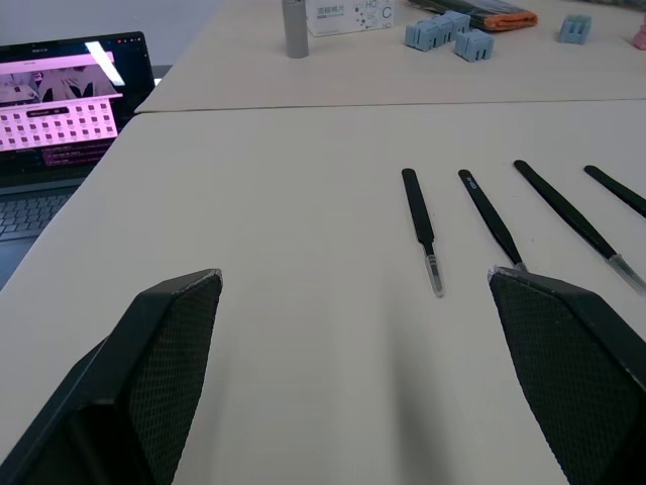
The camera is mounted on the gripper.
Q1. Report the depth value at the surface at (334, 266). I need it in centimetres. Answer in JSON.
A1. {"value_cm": 19}

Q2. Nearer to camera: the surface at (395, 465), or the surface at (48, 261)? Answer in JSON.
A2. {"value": "surface at (395, 465)"}

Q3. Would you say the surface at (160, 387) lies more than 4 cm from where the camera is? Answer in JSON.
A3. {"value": true}

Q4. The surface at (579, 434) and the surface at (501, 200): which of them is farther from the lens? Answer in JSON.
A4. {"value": "surface at (501, 200)"}

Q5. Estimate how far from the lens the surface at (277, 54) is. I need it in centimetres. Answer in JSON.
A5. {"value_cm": 41}

